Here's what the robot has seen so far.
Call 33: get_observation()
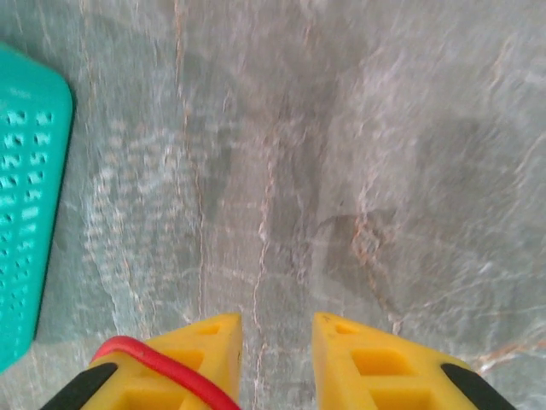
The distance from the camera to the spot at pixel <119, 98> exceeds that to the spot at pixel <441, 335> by 55 mm.
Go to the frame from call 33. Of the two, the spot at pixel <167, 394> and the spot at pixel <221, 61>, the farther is the spot at pixel <221, 61>.
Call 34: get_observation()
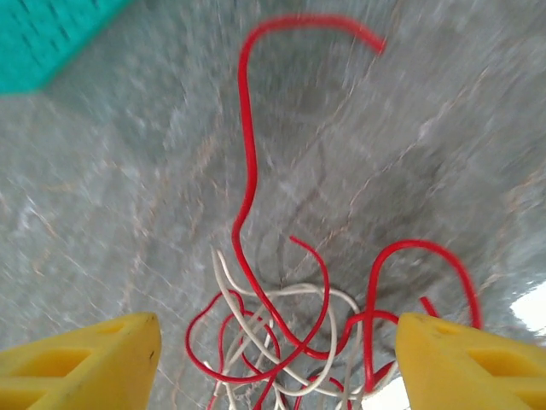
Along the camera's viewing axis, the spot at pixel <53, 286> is 207 mm out.
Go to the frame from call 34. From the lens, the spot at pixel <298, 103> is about 142 mm away.
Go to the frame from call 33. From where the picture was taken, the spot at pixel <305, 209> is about 125 mm away.
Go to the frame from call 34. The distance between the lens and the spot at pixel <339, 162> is 137 mm.
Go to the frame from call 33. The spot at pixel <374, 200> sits 113 mm from the camera.
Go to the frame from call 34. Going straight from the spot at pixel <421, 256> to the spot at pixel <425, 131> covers 48 mm.
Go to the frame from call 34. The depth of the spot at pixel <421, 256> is 129 mm.
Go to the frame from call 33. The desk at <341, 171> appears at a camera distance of 117 mm.
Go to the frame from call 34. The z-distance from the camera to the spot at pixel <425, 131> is 125 mm.
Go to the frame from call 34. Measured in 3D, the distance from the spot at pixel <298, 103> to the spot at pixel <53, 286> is 188 mm.
